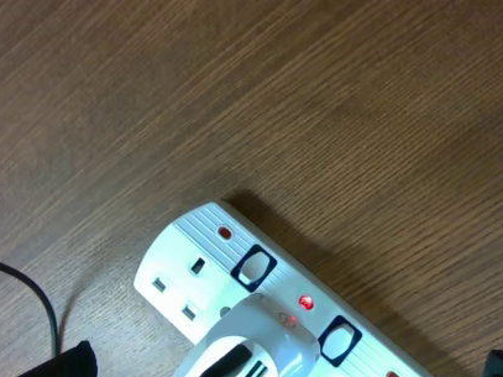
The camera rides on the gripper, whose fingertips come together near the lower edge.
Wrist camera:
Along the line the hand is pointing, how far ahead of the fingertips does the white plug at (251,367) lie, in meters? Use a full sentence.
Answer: Looking down the gripper's axis, the fingertips are behind the white plug at (251,367) by 0.053 meters.
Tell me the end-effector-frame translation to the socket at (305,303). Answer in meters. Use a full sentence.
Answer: Measured from the fingertips in the gripper frame, the socket at (305,303) lies 0.008 meters to the right, 0.048 meters down and 0.091 meters forward.
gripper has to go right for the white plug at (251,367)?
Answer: no
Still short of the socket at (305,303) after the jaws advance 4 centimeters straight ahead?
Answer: yes
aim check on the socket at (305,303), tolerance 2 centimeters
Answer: no
